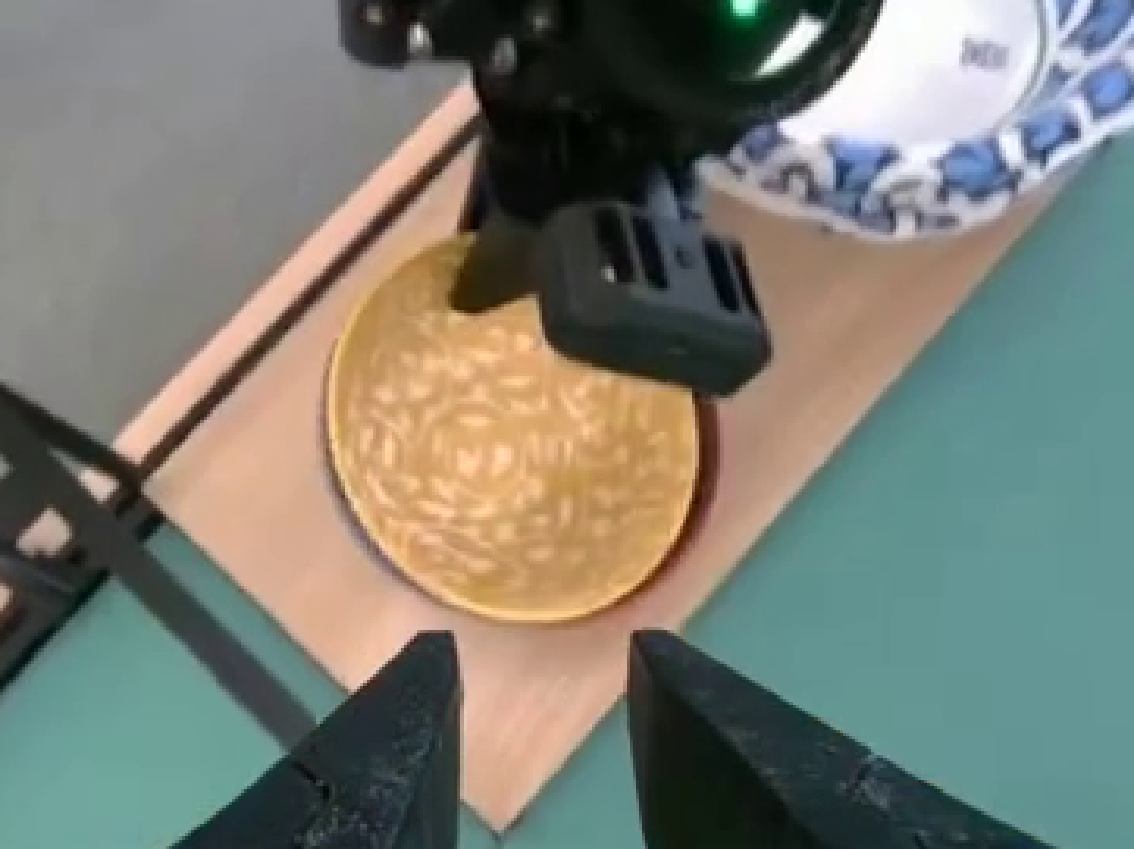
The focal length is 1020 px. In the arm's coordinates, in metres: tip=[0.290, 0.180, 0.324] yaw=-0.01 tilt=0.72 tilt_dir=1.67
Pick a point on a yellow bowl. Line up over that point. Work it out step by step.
Yellow bowl: at (515, 455)
Going straight down, the gripper lands at: (553, 831)
Error right in the picture ≈ -0.009 m
Error up in the picture ≈ 0.116 m
Picture right, in the arm's axes = (cos(yaw), sin(yaw)) = (cos(-0.01), sin(-0.01)) = (1.000, -0.010)
Picture up, in the arm's axes = (-sin(yaw), cos(yaw)) = (0.010, 1.000)
Move = error right * picture right + error up * picture up = -0.009 * (1.000, -0.010) + 0.116 * (0.010, 1.000) = (-0.008, 0.116) m
Target = tip + move = (0.290, 0.180) + (-0.008, 0.116) = (0.282, 0.296) m
Distance to move = sqrt((-0.008)^2 + 0.116^2) = 0.116 m
Lined up to begin with (within 0.02 m)? 0.116 >= 0.02, so no
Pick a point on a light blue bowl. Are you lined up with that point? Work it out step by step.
Light blue bowl: at (875, 189)
Going straight down, the gripper lands at: (553, 831)
Error right in the picture ≈ 0.116 m
Error up in the picture ≈ 0.201 m
Picture right, in the arm's axes = (cos(yaw), sin(yaw)) = (cos(-0.01), sin(-0.01)) = (1.000, -0.010)
Picture up, in the arm's axes = (-sin(yaw), cos(yaw)) = (0.010, 1.000)
Move = error right * picture right + error up * picture up = 0.116 * (1.000, -0.010) + 0.201 * (0.010, 1.000) = (0.118, 0.200) m
Target = tip + move = (0.290, 0.180) + (0.118, 0.200) = (0.408, 0.380) m
Distance to move = sqrt(0.118^2 + 0.200^2) = 0.232 m
Lined up (within 0.02 m)? 0.232 >= 0.02, so no
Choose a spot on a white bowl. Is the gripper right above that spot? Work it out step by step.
White bowl: at (1022, 51)
Going straight down, the gripper lands at: (553, 831)
Error right in the picture ≈ 0.185 m
Error up in the picture ≈ 0.273 m
Picture right, in the arm's axes = (cos(yaw), sin(yaw)) = (cos(-0.01), sin(-0.01)) = (1.000, -0.010)
Picture up, in the arm's axes = (-sin(yaw), cos(yaw)) = (0.010, 1.000)
Move = error right * picture right + error up * picture up = 0.185 * (1.000, -0.010) + 0.273 * (0.010, 1.000) = (0.188, 0.271) m
Target = tip + move = (0.290, 0.180) + (0.188, 0.271) = (0.478, 0.451) m
Distance to move = sqrt(0.188^2 + 0.271^2) = 0.330 m
Lined up (within 0.02 m)? 0.330 >= 0.02, so no
